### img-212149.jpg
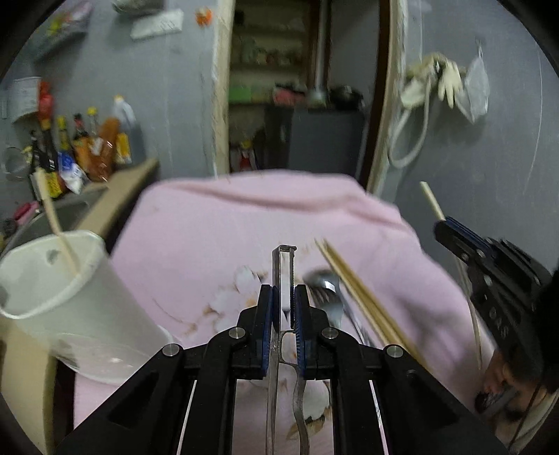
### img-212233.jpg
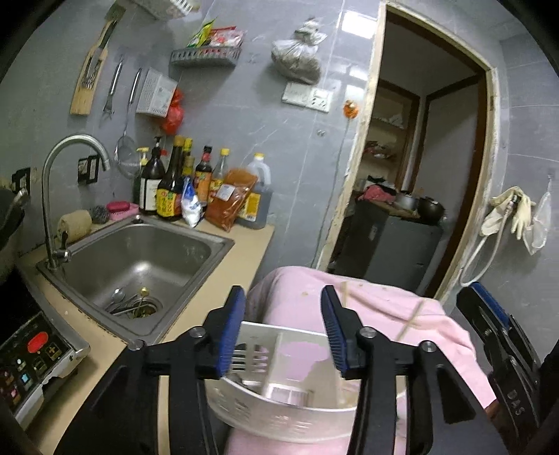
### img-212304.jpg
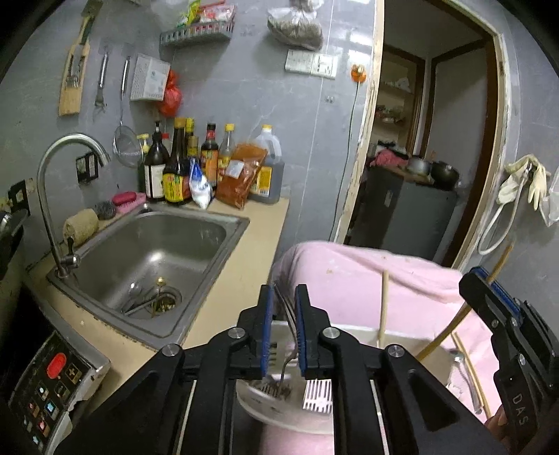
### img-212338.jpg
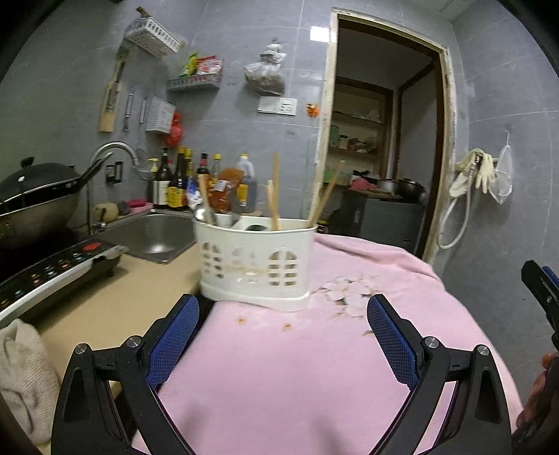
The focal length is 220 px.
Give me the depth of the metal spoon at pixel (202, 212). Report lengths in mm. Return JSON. {"result_mm": 311}
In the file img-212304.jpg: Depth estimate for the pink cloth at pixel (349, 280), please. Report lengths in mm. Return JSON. {"result_mm": 389}
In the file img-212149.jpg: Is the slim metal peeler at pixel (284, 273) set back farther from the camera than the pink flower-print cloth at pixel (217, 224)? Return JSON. {"result": false}
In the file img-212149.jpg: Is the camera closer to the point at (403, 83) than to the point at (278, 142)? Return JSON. {"result": true}
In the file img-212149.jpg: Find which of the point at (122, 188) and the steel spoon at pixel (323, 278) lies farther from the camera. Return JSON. {"result": "point at (122, 188)"}
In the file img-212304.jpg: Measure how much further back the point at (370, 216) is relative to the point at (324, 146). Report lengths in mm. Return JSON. {"result_mm": 749}
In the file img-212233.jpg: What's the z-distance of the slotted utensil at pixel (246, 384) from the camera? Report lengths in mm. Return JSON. {"result_mm": 212}
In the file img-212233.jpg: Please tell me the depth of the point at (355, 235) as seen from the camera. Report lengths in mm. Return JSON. {"result_mm": 1523}
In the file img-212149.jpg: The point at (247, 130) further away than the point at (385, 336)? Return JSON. {"result": true}
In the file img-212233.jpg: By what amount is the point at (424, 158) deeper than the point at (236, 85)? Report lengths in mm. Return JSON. {"result_mm": 861}
